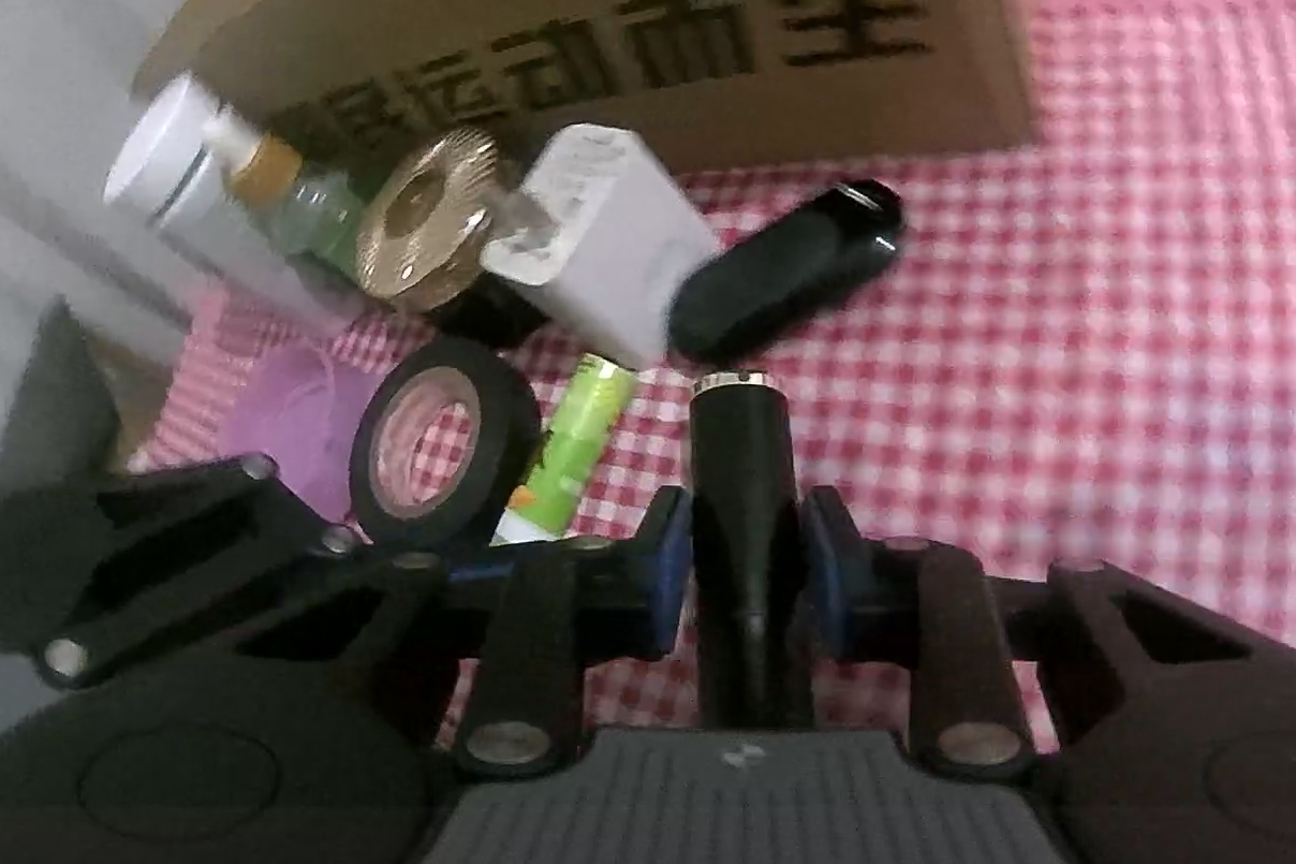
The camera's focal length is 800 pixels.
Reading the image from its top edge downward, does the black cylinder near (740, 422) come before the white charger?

no

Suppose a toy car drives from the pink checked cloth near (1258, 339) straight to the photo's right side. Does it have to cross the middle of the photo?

no

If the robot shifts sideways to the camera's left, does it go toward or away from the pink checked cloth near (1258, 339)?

away from

